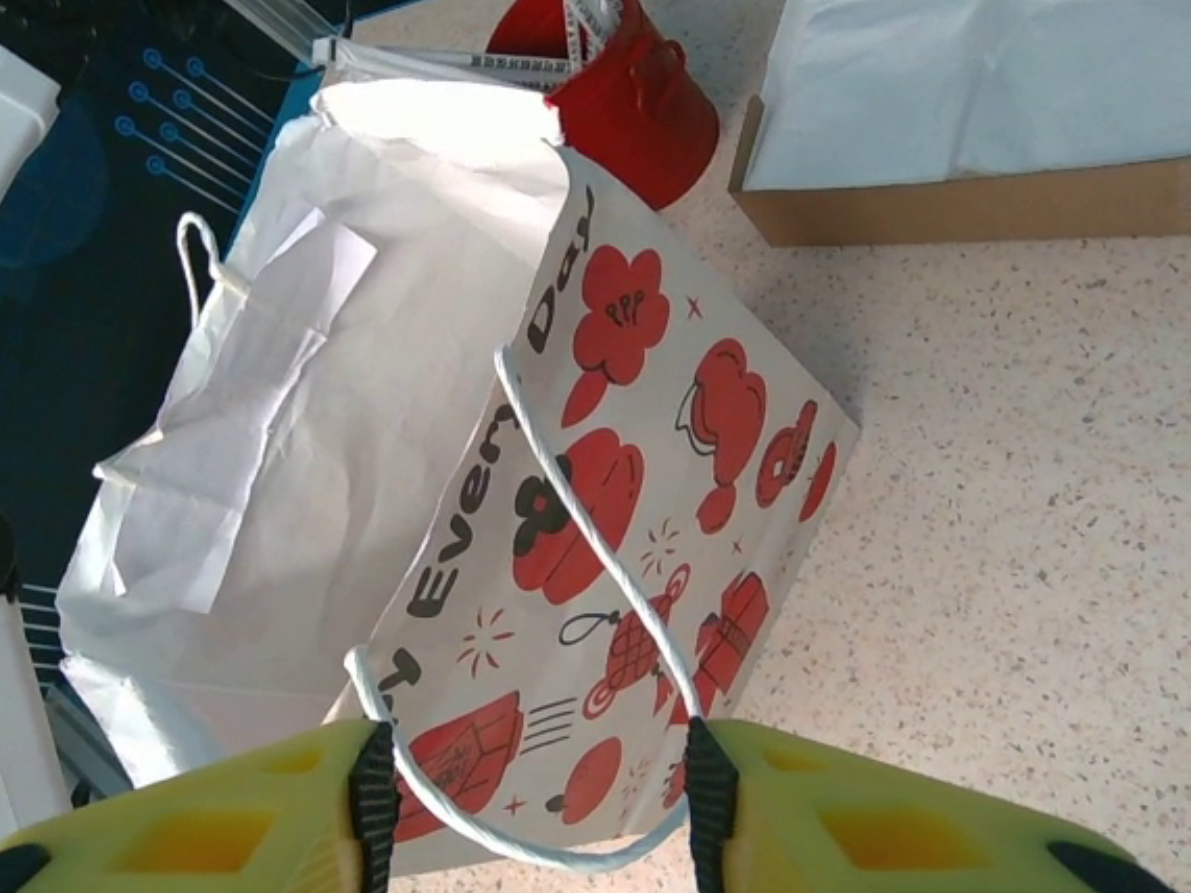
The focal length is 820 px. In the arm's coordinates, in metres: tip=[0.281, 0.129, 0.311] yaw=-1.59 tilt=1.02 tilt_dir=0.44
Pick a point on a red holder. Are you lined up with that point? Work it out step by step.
Red holder: pixel (637, 113)
Where the gripper would land, going straight down: (990, 791)
Gap right in the image ~ -0.090 m
Gap up in the image ~ 0.341 m
Image right, in the arm's axes = (cos(yaw), sin(yaw)) = (cos(-1.59), sin(-1.59)) = (-0.019, -1.000)
Image up, in the arm's axes = (-sin(yaw), cos(yaw)) = (1.000, -0.019)
Move = gap right * image right + gap up * image up = -0.090 * (-0.019, -1.000) + 0.341 * (1.000, -0.019) = (0.343, 0.084) m
New position = tip + move = (0.281, 0.129) + (0.343, 0.084) = (0.624, 0.213) m
Length of the move = sqrt(0.343**2 + 0.084**2) = 0.353 m
Lined up (within 0.02 m)? 0.353 >= 0.02, so no
